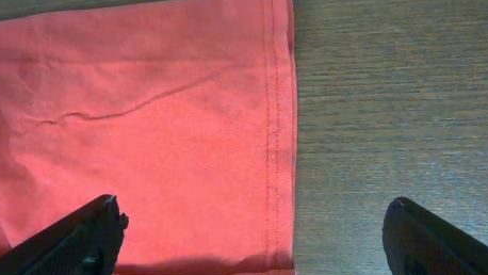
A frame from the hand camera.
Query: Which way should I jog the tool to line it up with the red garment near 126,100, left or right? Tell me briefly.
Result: From the hand's current position, the red garment near 126,100 is to the left.
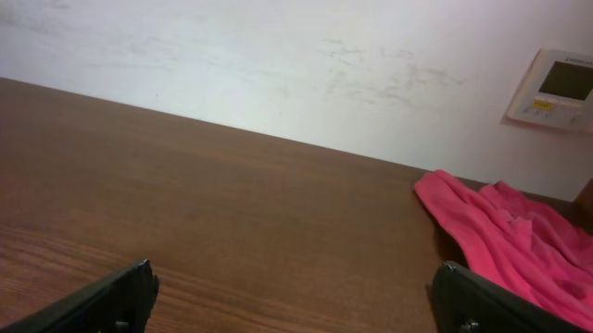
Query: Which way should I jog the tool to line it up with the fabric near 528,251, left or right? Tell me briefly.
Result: From the hand's current position, the fabric near 528,251 is to the right.
